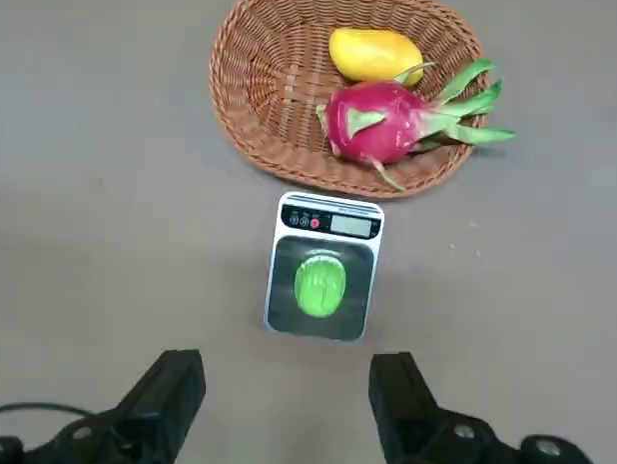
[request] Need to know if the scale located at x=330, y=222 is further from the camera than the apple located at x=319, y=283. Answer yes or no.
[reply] Yes
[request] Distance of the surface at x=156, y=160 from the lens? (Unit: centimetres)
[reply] 55.6
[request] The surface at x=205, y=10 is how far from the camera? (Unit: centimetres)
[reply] 52.8
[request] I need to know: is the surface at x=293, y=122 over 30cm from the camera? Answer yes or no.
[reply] Yes
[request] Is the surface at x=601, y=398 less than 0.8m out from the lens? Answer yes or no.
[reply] Yes
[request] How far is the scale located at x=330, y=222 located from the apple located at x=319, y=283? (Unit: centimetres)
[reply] 10.5
